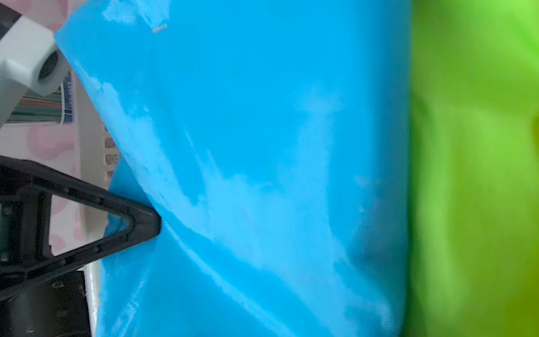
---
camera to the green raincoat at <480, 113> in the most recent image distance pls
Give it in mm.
66
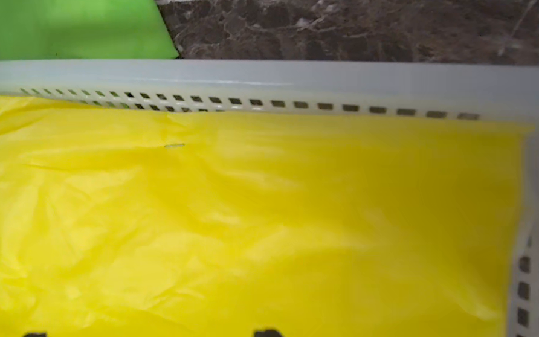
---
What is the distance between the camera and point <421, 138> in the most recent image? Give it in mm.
197
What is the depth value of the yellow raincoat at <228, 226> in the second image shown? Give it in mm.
209
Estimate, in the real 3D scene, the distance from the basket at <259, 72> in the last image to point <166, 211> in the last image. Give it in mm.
83
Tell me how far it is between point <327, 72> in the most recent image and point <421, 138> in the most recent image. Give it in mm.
46
